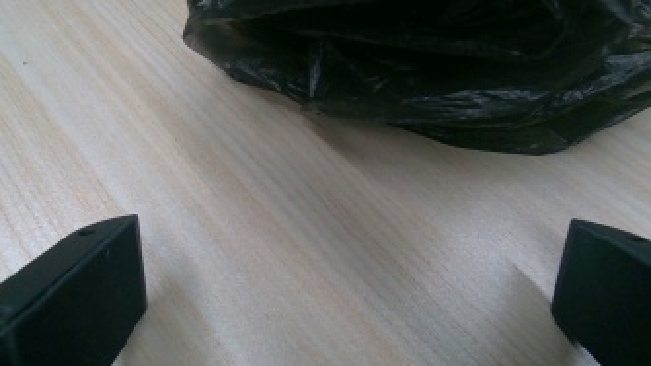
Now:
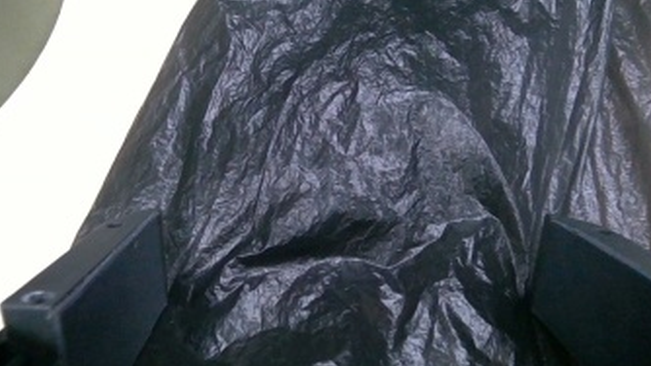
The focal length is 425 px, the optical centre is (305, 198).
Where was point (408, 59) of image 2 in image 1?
out of view
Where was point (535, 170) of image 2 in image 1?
out of view
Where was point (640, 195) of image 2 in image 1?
out of view
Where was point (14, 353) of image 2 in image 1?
on the gripper
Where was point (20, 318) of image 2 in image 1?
on the gripper
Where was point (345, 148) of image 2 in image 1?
out of view
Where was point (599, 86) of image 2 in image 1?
out of view
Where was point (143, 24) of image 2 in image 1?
out of view
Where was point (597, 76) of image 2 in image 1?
out of view
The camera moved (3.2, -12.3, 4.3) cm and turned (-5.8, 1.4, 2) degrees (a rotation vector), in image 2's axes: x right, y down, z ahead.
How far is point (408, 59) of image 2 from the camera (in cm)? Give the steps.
Match in image 1: out of view, so can't triangulate
Estimated depth ≈ 12.0 cm
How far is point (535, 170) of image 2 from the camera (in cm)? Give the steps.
Match in image 1: out of view, so can't triangulate
Estimated depth ≈ 10.1 cm
